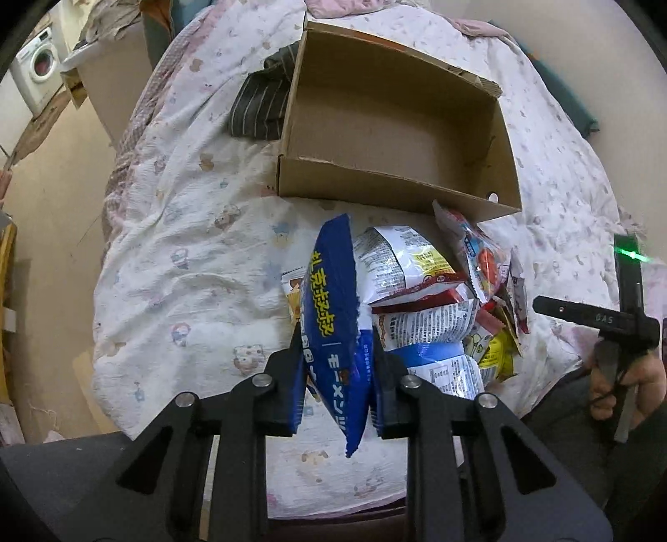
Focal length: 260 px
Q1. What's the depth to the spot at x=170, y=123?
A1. The camera is 0.25m from the spot at x=170, y=123.

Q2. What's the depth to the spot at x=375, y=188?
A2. The camera is 0.24m from the spot at x=375, y=188.

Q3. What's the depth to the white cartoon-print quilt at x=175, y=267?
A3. The camera is 0.22m from the white cartoon-print quilt at x=175, y=267.

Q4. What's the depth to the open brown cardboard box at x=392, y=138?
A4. The camera is 0.32m from the open brown cardboard box at x=392, y=138.

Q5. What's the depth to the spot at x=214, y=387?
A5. The camera is 0.19m from the spot at x=214, y=387.

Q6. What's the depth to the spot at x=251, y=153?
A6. The camera is 0.28m from the spot at x=251, y=153.

